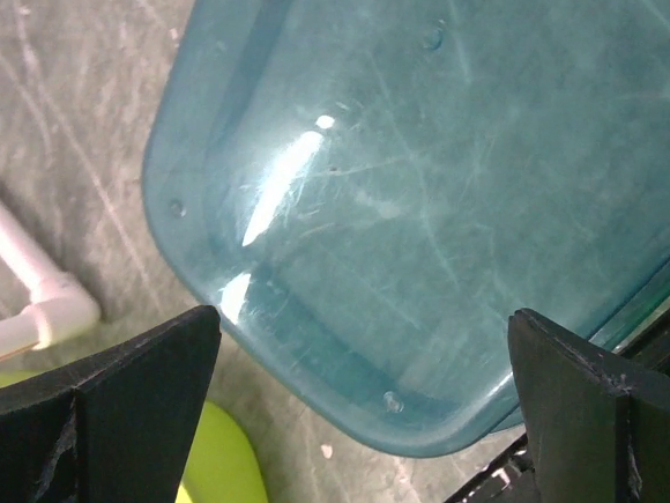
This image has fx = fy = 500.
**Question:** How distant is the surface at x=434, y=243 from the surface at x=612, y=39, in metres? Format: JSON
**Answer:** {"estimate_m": 0.125}

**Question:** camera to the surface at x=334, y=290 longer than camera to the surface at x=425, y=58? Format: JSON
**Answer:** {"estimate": true}

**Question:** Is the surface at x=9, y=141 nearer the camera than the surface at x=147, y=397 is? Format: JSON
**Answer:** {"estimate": false}

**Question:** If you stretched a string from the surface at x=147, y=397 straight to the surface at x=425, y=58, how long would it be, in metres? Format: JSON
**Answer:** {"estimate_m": 0.207}

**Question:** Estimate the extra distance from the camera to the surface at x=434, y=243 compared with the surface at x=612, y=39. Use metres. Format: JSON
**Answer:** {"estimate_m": 0.060}

